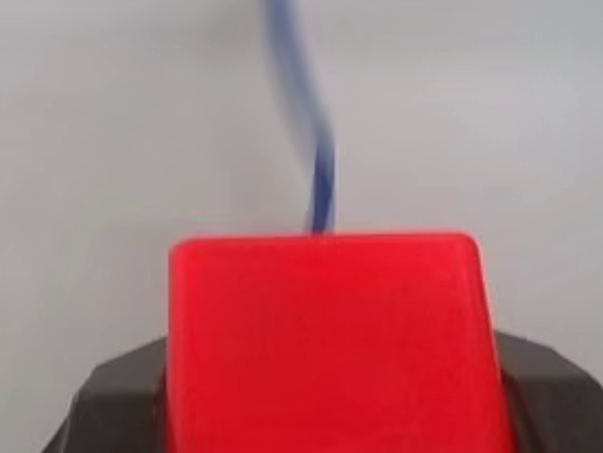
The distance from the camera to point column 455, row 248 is 81 mm.
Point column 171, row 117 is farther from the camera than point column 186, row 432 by 50 mm.
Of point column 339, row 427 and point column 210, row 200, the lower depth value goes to point column 339, row 427.
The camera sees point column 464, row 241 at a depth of 82 mm.
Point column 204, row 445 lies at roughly 69 mm from the camera.
